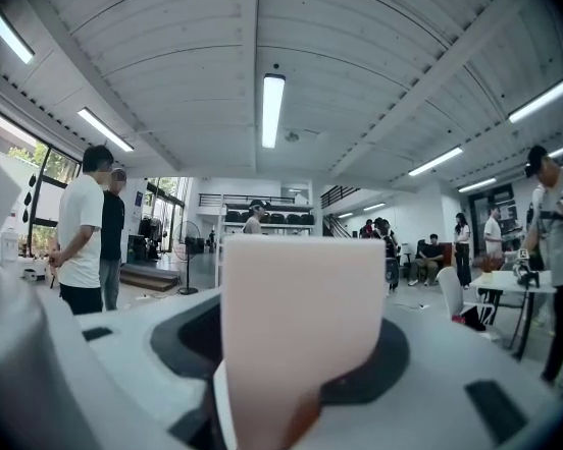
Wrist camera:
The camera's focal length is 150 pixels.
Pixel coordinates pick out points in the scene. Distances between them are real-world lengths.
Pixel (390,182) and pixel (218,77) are 4.67 meters apart.
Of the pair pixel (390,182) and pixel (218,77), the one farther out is pixel (390,182).
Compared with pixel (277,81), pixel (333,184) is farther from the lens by 2.59 meters.
